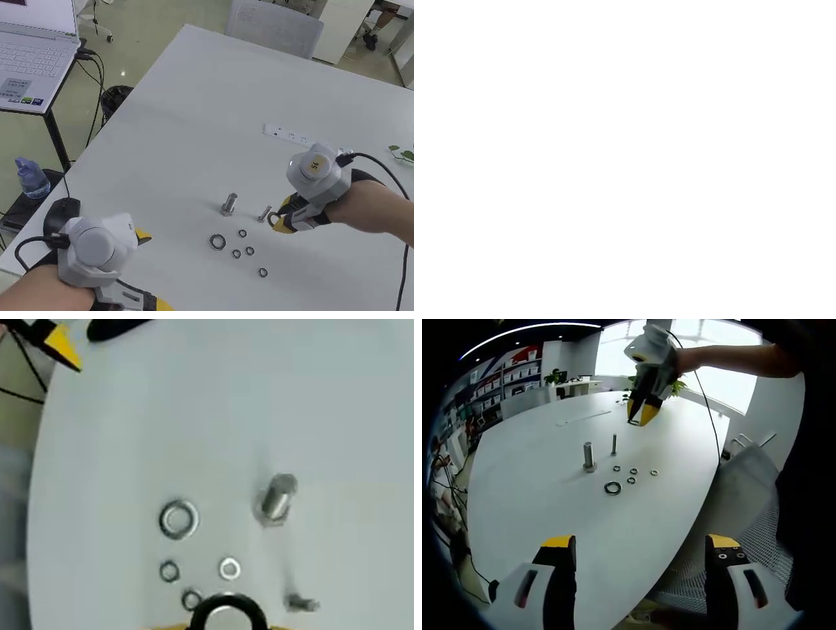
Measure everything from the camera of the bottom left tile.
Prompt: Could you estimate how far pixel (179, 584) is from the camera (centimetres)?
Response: 22.5 cm, roughly.

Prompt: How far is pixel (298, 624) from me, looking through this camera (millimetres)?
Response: Close to 202 mm.

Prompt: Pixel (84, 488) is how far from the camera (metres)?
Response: 0.269 m or so.

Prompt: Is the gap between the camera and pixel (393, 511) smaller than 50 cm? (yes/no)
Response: Yes.

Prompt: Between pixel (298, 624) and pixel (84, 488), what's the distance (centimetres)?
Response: About 24.1 cm, straight-line.

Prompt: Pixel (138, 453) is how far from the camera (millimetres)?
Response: Somewhere near 280 mm.

